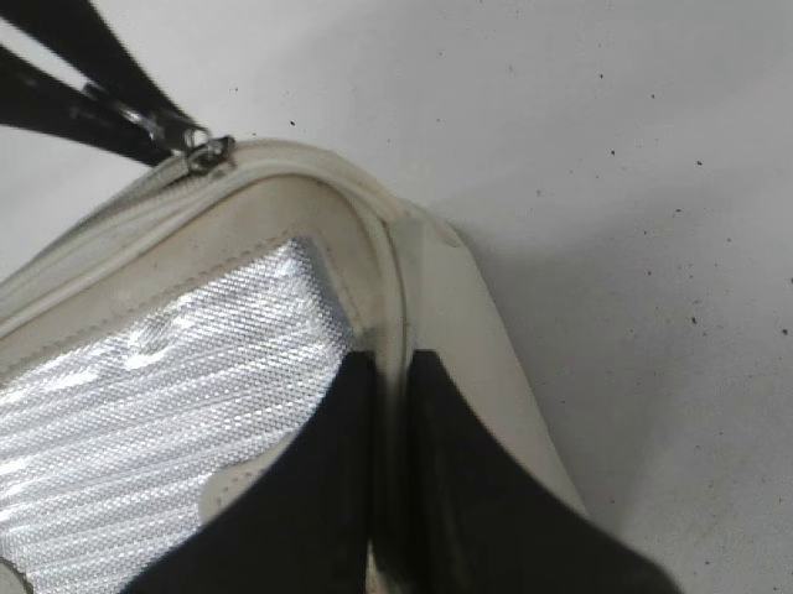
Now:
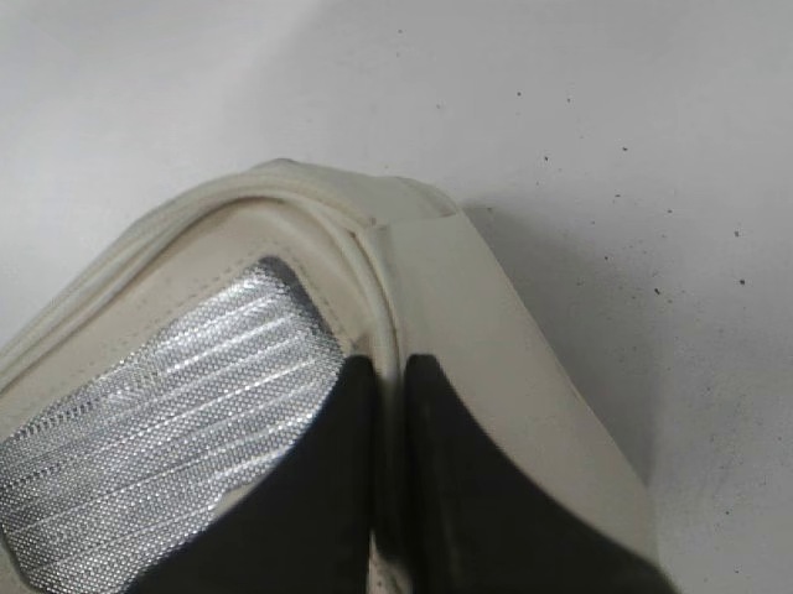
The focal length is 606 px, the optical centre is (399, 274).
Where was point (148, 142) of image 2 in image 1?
[177, 30]
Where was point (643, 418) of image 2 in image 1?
[645, 448]
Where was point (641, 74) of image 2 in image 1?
[737, 85]
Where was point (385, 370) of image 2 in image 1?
moved
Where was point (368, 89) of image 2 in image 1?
[436, 29]
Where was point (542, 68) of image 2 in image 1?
[632, 52]
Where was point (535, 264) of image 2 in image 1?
[571, 261]
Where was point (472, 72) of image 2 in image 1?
[555, 38]
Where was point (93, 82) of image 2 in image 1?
out of view
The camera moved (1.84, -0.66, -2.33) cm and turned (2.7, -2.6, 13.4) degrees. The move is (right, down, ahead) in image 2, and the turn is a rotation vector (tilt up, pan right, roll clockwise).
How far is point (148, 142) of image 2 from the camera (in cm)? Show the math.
Match in image 1: (177, 30)
Lens distortion: small
Without the rotation = (177, 30) rotated by (-2.7, 2.6, -13.4) degrees = (165, 119)
Parallax in y = 119 - 142 = -23 px
Pixels from centre = 119 - 274 = -155 px
Depth = (focal length * move down - pixels from centre * move ahead) / parallax = (606 * (-0.66) - (-155) * (-2.33)) / (-23) = (-399.96 - 361.15) / (-23) = -761.11 / (-23) = 33.1 cm
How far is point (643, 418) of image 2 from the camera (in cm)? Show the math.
Match in image 1: (645, 448)
Lens distortion: small
Without the rotation = (645, 448) rotated by (-2.7, 2.6, -13.4) degrees = (719, 416)
Parallax in x = 719 - 643 = 76 px
Pixels from centre = 719 - 399 = 320 px
Depth = (focal length * move right - pixels from centre * move ahead) / parallax = (606 * 1.84 - 320 * (-2.33)) / 76 = (1115.04 - (-745.6)) / 76 = 1860.64 / 76 = 24.5 cm
